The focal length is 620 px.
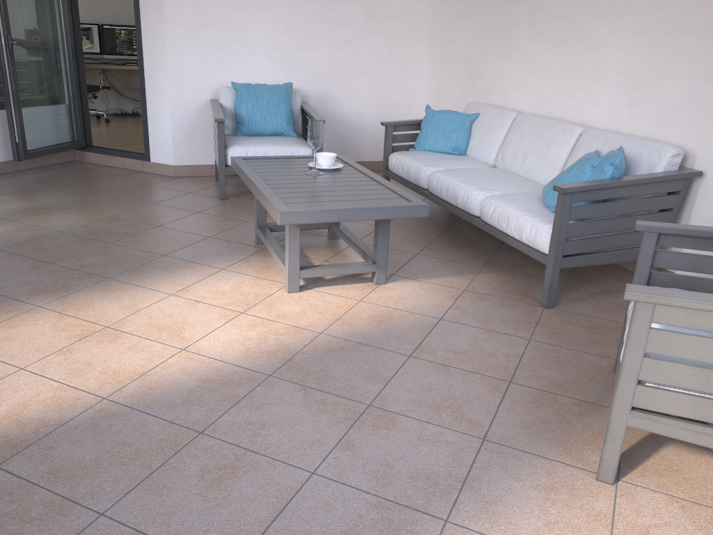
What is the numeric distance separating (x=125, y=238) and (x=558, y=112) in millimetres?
2826

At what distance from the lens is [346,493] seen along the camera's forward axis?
171 cm

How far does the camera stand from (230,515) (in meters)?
1.61

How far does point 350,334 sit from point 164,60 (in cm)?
335

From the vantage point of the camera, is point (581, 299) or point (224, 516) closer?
point (224, 516)

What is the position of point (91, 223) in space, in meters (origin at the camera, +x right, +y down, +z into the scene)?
(-1.68, -0.28, 3.91)

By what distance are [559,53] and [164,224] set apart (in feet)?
9.03

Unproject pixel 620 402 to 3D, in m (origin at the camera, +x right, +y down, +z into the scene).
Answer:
(0.73, 0.37, 1.71)

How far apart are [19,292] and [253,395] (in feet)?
4.74

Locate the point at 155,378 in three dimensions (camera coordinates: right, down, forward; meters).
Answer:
(-0.72, 0.40, 2.22)

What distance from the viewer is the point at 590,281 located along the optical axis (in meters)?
3.34

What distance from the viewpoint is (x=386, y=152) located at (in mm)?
4657

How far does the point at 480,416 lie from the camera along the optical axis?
2088 mm

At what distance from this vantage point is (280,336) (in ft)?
8.43

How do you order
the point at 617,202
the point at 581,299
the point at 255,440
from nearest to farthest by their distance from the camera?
the point at 255,440
the point at 617,202
the point at 581,299

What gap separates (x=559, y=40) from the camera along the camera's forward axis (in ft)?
12.9

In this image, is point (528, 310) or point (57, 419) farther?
point (528, 310)

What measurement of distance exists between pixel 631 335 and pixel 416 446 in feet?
2.36

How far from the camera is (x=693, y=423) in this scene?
165cm

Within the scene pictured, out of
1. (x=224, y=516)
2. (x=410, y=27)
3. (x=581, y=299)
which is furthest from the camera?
(x=410, y=27)

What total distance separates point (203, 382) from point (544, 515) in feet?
3.98

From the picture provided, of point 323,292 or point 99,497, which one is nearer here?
point 99,497

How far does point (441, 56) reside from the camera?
5406 mm
